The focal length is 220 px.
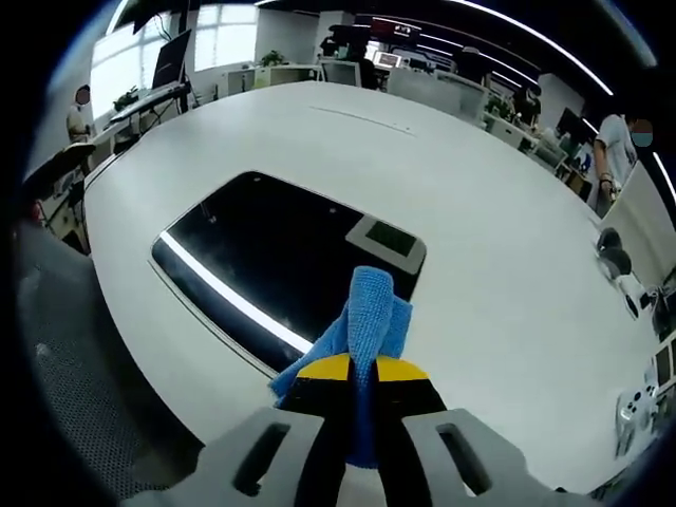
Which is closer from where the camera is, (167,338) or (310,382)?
(310,382)

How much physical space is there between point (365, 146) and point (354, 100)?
0.427 m

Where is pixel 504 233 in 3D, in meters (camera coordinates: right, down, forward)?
(0.203, -0.028, 0.242)

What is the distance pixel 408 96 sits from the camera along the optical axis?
0.944 metres

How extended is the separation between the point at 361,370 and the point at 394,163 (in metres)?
0.295

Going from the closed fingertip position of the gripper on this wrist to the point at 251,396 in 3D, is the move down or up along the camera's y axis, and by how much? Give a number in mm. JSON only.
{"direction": "down", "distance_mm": 28}

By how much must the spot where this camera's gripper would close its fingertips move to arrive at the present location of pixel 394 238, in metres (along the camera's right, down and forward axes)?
(0.028, -0.071, 0.066)

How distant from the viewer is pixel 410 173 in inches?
11.61

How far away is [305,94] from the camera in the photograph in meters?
0.635

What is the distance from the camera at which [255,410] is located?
0.098 m

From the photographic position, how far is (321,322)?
0.136 m

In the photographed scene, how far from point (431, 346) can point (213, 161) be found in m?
0.352

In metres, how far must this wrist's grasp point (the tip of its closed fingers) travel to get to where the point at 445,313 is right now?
0.070

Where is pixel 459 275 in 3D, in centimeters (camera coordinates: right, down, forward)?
(10.0, 1.8, 18.5)

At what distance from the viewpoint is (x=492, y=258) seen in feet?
0.681

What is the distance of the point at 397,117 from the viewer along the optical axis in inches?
20.52

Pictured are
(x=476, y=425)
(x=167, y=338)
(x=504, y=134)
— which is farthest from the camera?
(x=504, y=134)

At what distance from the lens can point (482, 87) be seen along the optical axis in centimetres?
105.2

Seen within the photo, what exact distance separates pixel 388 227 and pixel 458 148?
15.85 inches

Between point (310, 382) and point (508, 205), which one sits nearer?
point (310, 382)

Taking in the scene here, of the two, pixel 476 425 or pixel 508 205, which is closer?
pixel 476 425

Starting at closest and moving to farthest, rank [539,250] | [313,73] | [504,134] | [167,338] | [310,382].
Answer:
[310,382], [167,338], [539,250], [504,134], [313,73]

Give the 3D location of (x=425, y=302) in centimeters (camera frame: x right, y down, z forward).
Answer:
(5.7, 3.6, 16.2)

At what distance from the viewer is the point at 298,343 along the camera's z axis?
0.125 m

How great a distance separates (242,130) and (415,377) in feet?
1.523

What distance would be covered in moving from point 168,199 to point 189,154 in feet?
0.444

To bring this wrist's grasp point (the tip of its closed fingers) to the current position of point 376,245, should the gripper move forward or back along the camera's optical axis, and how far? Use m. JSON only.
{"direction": "forward", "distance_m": 0.058}
